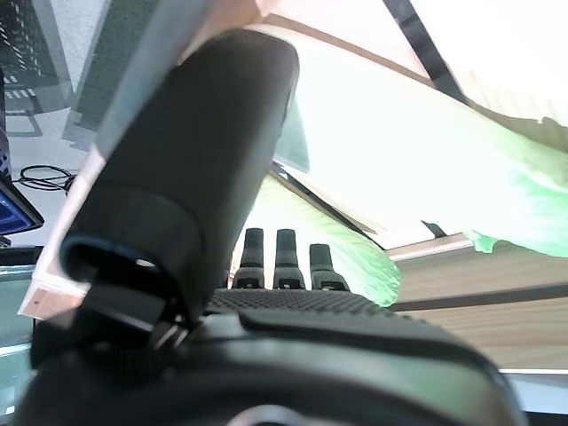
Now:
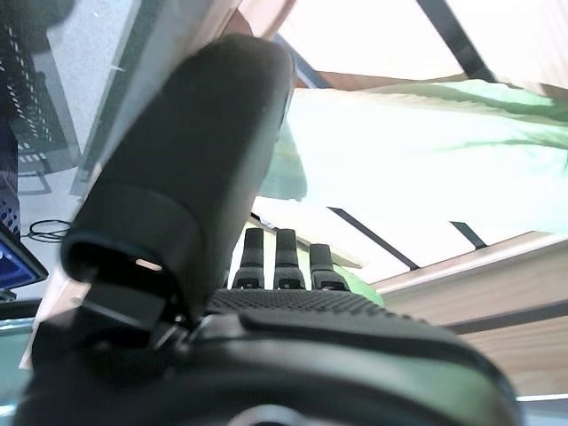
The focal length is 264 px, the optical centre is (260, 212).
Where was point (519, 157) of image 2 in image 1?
out of view
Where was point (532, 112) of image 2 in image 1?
out of view
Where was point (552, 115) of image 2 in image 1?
out of view
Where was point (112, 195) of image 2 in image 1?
on the gripper
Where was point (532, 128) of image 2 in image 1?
out of view
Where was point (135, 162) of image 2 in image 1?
on the gripper
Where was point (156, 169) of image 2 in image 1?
on the gripper
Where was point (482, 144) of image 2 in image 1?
out of view
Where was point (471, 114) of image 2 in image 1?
out of view
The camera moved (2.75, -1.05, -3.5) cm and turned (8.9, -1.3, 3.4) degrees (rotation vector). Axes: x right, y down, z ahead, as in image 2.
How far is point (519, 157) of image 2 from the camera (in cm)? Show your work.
Same point in image 1: out of view, so can't triangulate
Depth by eye ≈ 17.1 cm
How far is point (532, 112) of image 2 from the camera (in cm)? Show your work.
Same point in image 1: out of view, so can't triangulate
Depth by eye ≈ 17.0 cm
